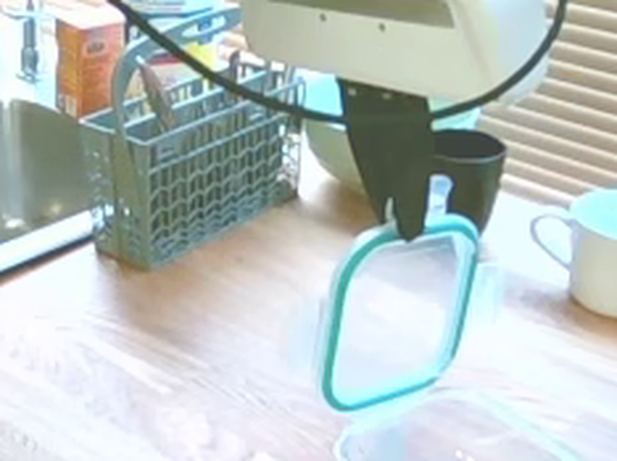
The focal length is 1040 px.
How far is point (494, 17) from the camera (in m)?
0.47
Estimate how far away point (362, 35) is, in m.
0.55
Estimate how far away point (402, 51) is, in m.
0.53
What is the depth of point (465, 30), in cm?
49.3
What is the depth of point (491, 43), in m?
0.48
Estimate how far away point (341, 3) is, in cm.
55.2
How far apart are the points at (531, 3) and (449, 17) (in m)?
0.04
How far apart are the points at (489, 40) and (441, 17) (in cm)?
3.2
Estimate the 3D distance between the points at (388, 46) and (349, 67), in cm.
3.8
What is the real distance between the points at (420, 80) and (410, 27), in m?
0.03
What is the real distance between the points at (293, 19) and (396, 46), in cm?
8.0
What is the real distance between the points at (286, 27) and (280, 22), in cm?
0.5
